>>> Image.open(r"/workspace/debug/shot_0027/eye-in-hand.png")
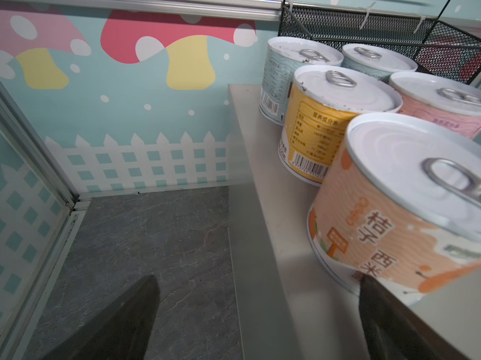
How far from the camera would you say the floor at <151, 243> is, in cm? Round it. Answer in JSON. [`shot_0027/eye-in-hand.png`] {"value_cm": 50}
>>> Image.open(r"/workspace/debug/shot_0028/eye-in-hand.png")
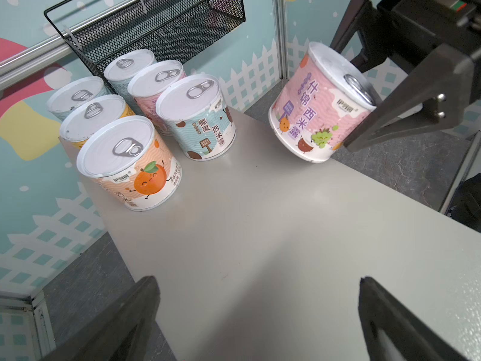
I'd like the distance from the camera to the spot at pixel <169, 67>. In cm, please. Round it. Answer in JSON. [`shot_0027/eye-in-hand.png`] {"value_cm": 43}
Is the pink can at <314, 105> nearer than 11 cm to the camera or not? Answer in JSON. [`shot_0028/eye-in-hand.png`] {"value": false}
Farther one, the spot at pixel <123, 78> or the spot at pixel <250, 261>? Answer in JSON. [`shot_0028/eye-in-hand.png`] {"value": "spot at pixel <123, 78>"}
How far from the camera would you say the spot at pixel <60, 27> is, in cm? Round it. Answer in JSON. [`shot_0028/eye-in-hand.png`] {"value_cm": 44}
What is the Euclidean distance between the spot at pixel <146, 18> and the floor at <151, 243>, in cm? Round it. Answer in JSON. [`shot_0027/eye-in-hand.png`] {"value_cm": 44}
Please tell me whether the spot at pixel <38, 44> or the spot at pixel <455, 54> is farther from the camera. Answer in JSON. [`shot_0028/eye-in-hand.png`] {"value": "spot at pixel <38, 44>"}
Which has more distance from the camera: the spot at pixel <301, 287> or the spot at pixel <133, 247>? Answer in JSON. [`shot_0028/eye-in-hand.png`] {"value": "spot at pixel <133, 247>"}
